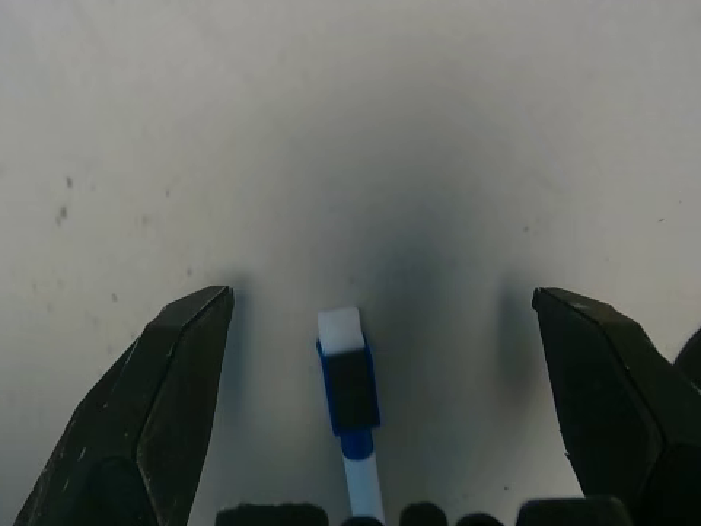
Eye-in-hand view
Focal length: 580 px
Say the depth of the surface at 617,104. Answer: 5.7 in.
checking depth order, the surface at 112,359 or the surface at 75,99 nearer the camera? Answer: The surface at 75,99.
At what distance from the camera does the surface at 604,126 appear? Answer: 5.8 in.
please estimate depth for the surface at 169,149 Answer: 5.2 in.
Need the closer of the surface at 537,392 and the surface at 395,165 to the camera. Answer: The surface at 395,165.
